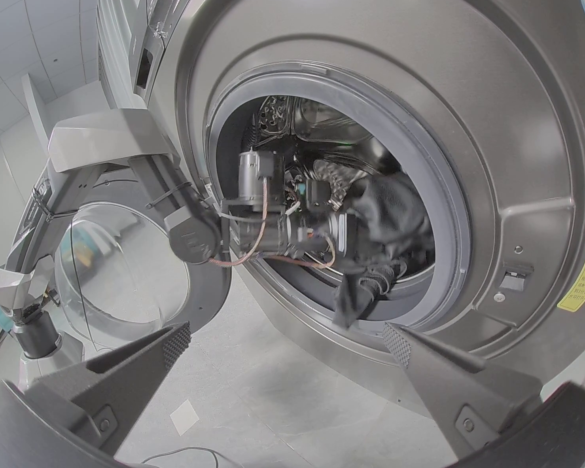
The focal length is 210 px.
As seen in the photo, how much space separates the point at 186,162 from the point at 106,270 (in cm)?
28.6

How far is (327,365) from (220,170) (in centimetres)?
56.5

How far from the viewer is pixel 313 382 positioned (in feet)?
1.62

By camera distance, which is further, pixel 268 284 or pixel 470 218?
pixel 268 284

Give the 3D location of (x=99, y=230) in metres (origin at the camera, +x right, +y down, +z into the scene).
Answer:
(-0.361, -0.002, 0.293)

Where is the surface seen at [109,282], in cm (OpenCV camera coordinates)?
(-39.1, 11.1, 34.3)

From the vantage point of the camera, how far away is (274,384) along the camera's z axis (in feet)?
1.71

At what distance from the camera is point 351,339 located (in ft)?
1.01

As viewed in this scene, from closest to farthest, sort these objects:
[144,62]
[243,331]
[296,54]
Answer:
1. [296,54]
2. [144,62]
3. [243,331]

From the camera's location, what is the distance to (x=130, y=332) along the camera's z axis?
407 mm

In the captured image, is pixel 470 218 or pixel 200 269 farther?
pixel 200 269

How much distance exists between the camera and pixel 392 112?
0.307ft

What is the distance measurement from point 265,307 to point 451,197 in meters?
0.54

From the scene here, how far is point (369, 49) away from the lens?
78mm

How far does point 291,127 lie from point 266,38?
1.260 ft

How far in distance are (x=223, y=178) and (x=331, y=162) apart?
29.8 cm

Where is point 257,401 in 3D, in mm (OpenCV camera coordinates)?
(-94, 479, 487)

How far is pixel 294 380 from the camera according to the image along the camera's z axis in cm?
51.6

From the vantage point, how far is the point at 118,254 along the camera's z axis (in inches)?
12.76

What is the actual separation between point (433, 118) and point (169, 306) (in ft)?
1.72

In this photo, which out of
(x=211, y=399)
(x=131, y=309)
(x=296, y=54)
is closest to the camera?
(x=296, y=54)

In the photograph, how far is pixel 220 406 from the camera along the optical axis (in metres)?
0.49

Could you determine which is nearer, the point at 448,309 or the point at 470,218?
the point at 470,218
